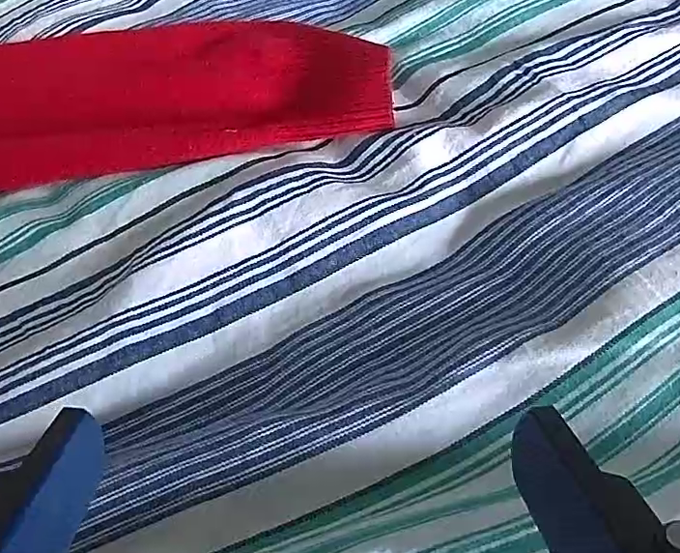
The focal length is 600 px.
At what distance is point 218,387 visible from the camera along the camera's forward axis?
0.650ft

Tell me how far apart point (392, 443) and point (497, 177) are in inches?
4.42

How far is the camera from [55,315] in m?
0.212

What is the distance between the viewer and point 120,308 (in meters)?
0.213

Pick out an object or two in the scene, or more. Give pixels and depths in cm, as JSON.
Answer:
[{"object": "striped duvet", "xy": [392, 268], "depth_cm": 21.6}]

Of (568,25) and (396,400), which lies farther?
(568,25)

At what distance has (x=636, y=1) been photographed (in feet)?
0.915

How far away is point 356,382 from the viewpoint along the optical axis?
0.641 feet

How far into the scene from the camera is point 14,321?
21.1 cm

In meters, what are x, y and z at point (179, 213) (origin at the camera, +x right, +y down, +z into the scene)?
(-0.064, -0.025, 0.231)

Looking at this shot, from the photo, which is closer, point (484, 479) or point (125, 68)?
point (484, 479)

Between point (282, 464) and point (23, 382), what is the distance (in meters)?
0.103

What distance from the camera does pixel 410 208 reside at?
0.227 meters

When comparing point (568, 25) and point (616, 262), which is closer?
point (616, 262)

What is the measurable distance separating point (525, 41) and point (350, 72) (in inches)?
3.55

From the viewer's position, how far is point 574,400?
178 mm

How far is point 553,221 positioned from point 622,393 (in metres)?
0.072

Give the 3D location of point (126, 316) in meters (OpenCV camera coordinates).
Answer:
(-0.079, 0.015, 0.212)
